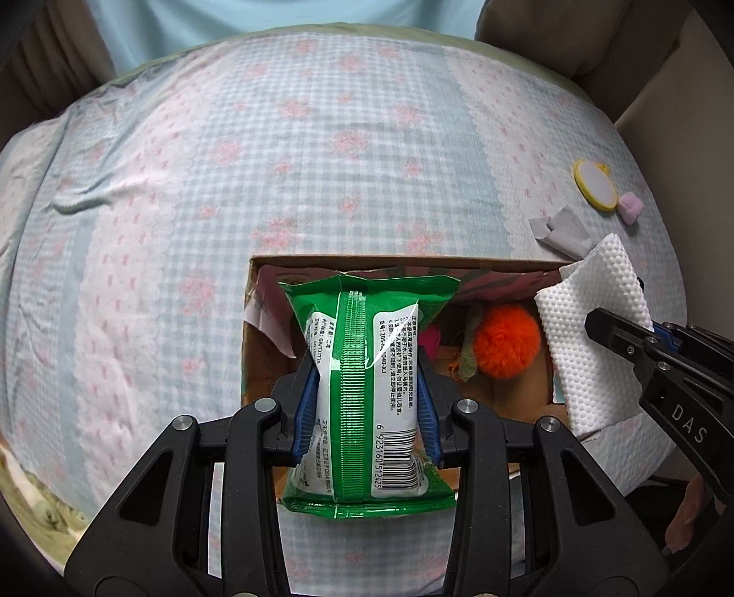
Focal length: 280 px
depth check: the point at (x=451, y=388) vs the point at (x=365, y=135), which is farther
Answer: The point at (x=365, y=135), it's more distant.
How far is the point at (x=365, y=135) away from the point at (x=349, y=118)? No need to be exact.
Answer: It's about 4 centimetres.
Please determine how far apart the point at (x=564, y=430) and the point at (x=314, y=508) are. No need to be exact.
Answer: roughly 10 centimetres
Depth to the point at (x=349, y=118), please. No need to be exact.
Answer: About 36 centimetres from the camera.
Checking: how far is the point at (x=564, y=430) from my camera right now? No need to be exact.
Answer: 6 centimetres from the camera.
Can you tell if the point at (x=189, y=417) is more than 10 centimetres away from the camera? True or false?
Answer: false
